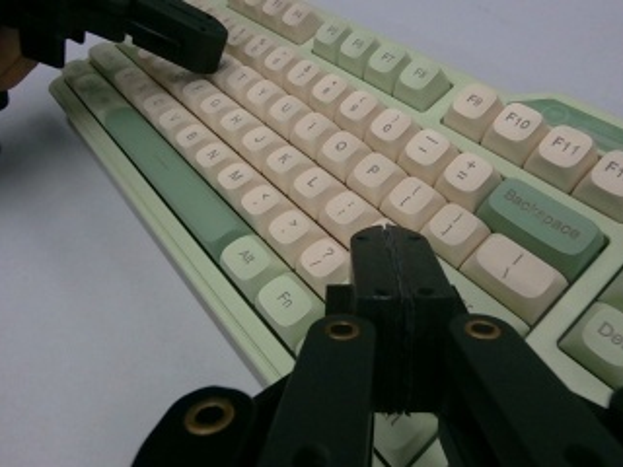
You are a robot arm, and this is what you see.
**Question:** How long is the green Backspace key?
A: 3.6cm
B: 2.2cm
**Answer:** A: 3.6cm

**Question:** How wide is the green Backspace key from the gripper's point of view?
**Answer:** 1.8cm

